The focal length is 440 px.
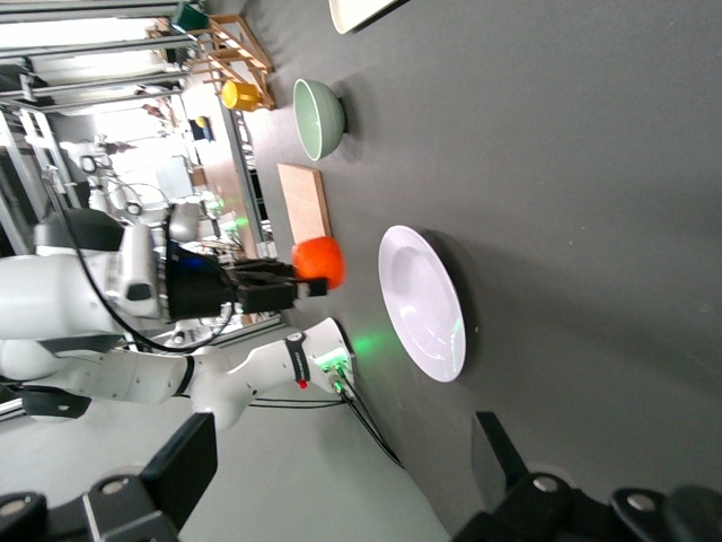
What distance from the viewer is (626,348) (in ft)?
1.118

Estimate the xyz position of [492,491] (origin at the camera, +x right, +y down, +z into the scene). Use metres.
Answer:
(0.036, 0.062, 0.123)

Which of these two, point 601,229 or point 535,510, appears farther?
point 601,229

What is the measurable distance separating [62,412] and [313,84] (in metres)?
0.685

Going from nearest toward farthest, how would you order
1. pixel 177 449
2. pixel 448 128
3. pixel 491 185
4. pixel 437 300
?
pixel 177 449
pixel 491 185
pixel 448 128
pixel 437 300

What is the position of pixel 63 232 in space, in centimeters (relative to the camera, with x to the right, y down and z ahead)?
(-31.5, -4.2, 45.3)

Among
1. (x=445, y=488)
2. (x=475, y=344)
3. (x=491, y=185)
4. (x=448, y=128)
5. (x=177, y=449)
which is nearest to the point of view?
(x=177, y=449)

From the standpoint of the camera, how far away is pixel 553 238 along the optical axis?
380 millimetres

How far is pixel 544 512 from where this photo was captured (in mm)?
94

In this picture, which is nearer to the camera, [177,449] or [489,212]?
[177,449]

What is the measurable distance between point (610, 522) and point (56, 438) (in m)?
1.492

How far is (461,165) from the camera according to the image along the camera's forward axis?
1.547 feet

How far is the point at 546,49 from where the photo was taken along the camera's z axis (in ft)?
1.096

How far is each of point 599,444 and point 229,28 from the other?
136.6cm

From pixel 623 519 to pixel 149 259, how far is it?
17.87 inches

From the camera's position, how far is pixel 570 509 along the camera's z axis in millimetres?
97

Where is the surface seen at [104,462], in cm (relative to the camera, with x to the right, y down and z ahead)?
(-66.7, 48.6, 110.7)

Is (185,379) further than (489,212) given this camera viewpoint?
Yes

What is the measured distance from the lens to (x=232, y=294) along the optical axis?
0.489 metres

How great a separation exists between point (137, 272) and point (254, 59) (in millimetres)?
835

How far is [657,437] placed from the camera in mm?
336

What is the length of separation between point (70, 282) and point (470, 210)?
1.396ft

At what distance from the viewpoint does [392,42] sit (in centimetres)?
53.3
